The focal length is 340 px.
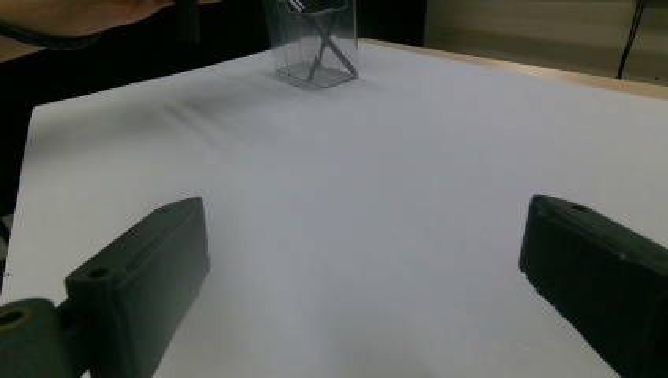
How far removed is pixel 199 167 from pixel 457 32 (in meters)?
1.56

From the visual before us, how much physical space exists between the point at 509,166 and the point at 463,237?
0.282ft

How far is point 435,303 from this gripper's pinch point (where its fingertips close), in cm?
7.8

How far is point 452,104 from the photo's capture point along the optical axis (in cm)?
34.2

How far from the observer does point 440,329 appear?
0.493 ft

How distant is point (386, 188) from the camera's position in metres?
0.24

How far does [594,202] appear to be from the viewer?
205 mm

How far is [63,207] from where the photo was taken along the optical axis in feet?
0.87

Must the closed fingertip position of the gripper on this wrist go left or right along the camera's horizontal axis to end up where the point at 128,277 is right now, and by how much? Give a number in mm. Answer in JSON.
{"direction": "left", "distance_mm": 45}

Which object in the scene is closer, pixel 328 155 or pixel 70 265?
pixel 70 265

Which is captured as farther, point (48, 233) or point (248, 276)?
point (48, 233)

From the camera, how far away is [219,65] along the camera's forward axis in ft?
1.87

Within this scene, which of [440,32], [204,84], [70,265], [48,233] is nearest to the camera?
[70,265]

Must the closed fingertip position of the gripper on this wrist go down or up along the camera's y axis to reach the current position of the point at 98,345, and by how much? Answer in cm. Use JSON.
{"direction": "down", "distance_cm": 1.9}

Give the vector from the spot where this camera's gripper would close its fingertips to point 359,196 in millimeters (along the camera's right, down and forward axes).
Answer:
(10, -4, 124)

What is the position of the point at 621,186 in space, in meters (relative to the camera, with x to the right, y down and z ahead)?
(0.182, -0.002, 0.214)

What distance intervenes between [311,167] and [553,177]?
6.80 inches

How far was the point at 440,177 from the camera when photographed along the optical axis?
0.24 m

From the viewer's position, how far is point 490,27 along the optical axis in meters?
1.41

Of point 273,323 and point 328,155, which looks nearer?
point 273,323

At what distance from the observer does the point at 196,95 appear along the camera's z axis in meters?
0.45

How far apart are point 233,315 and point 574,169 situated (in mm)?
239

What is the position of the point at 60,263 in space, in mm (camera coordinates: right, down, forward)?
(-171, 47, 213)

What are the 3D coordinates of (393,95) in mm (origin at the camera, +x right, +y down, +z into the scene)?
(67, -105, 380)

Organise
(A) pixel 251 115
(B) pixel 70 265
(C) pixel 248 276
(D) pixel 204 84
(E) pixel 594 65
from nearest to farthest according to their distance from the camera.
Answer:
(C) pixel 248 276 < (B) pixel 70 265 < (A) pixel 251 115 < (D) pixel 204 84 < (E) pixel 594 65

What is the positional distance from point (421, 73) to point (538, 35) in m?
1.19

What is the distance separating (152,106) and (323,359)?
40.5 centimetres
